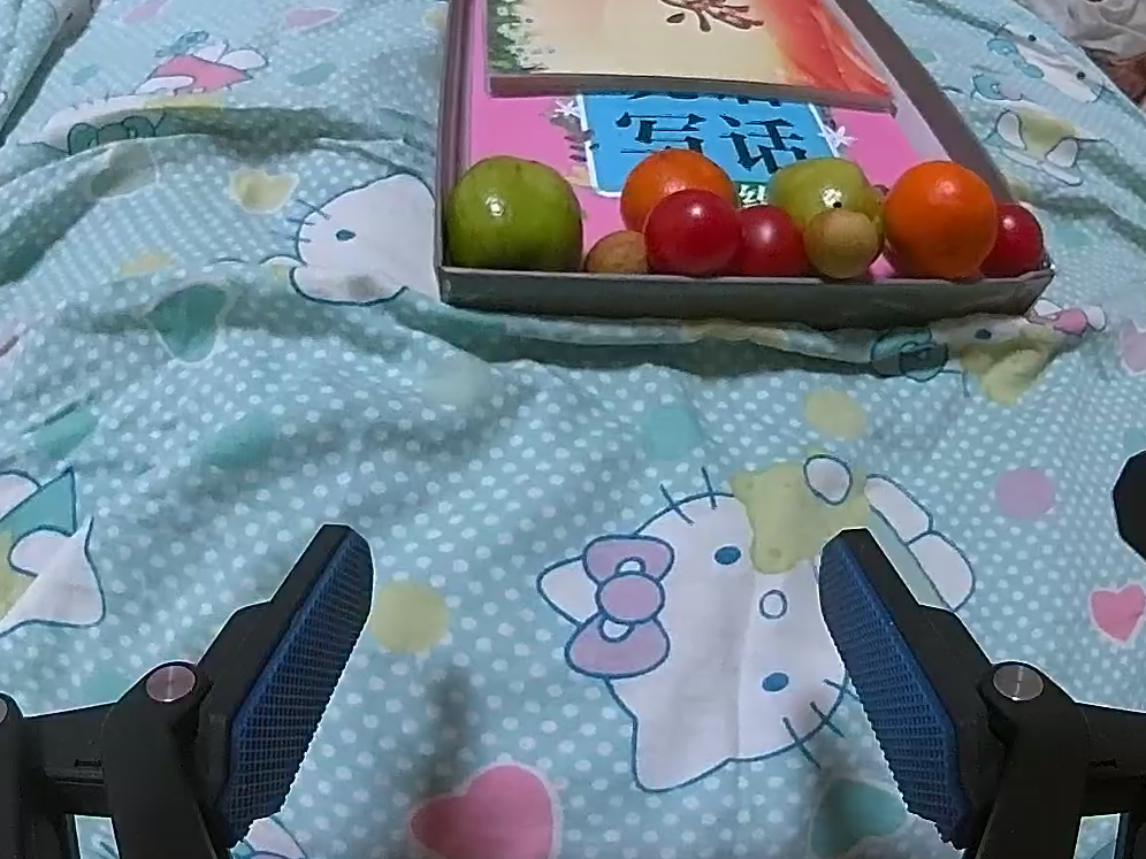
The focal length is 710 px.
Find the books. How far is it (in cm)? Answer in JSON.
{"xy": [686, 23], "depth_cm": 33.7}
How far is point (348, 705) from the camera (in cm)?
14.8
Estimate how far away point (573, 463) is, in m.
0.196
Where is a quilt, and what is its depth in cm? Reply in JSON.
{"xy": [180, 391], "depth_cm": 18.9}
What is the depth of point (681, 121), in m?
0.299
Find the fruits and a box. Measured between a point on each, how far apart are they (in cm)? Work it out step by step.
Fruits: at (732, 224), depth ≈ 20.3 cm
Box: at (732, 293), depth ≈ 21.1 cm
Gap in the image plane ≈ 2.0 cm
Depth gap = 21.1 − 20.3 = 0.8 cm
Straight-line distance = √(gap in the image plane² + depth gap²) = √(2.0² + 0.8²) = 2.2 cm
